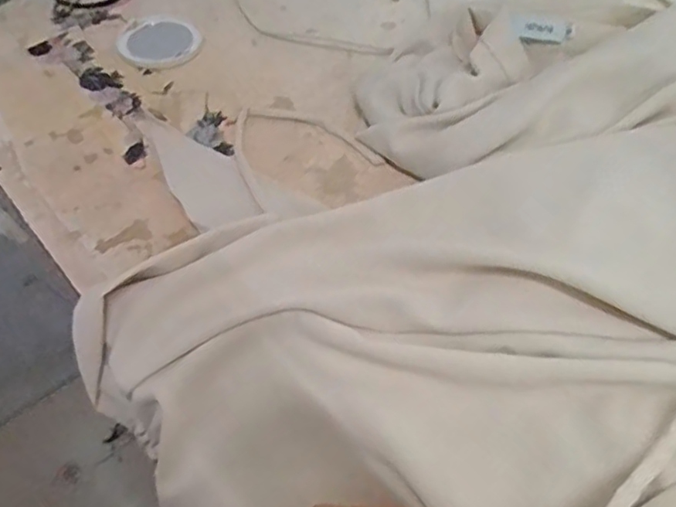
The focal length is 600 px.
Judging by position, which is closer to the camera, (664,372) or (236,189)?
(664,372)

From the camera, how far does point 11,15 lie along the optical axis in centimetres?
54.8

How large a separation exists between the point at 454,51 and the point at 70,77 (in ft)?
1.071

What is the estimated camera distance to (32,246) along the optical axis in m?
0.895

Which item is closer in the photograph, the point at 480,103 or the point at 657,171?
the point at 657,171

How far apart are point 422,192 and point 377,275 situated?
69 millimetres

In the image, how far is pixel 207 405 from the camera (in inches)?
12.61

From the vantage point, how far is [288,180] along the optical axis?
435 millimetres

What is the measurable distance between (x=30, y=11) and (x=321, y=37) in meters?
0.273

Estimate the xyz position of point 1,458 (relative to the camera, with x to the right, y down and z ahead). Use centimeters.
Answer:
(-59.0, 35.9, 104.4)

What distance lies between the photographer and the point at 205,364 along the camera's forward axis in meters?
0.331

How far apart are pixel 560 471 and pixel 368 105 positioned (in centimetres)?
28.9

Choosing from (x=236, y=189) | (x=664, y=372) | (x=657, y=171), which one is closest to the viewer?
(x=664, y=372)

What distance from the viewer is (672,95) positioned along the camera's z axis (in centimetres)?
43.1

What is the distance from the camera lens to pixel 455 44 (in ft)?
1.649

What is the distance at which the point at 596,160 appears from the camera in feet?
1.261

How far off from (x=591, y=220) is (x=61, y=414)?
1030mm

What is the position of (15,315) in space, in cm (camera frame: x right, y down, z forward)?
(-53.4, 10.3, 97.9)

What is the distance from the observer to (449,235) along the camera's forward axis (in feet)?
1.184

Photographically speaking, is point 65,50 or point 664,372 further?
point 65,50

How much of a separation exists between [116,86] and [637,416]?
0.443 m

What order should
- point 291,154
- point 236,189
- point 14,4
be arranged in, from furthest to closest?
point 14,4
point 291,154
point 236,189

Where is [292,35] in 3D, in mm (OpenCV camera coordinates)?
(-42, -200, 544)
